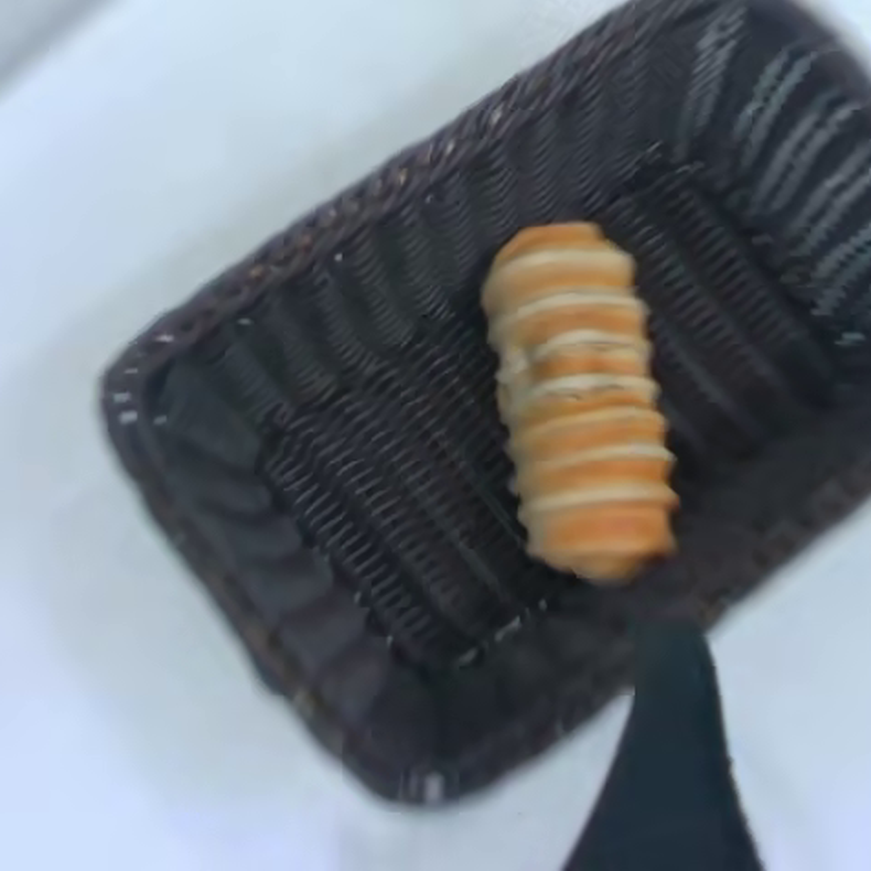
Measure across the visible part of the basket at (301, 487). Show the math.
True span ~ 20.7 cm
Opposite edges: (408, 149), (734, 603)
Span in pixels = sqrt((734 - 408)**2 + (603 - 149)**2) = 559 px
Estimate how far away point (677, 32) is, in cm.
45.7
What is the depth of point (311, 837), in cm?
45.6
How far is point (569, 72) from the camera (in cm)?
43.4
